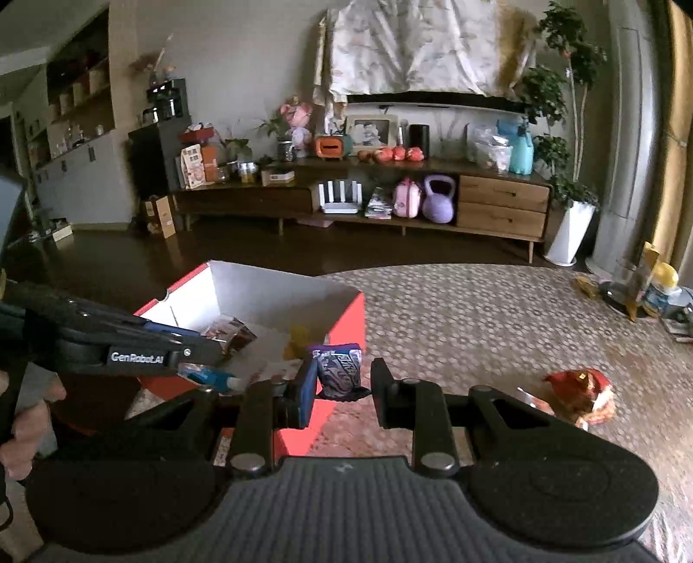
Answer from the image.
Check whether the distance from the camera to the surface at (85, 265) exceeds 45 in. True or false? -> True
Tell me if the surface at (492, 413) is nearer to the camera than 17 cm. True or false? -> True
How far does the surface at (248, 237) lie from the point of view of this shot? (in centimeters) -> 206.7 cm
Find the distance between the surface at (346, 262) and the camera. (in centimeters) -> 170.9 cm
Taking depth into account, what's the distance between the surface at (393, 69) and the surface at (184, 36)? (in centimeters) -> 168.2 cm
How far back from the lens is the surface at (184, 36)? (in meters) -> 1.701 m
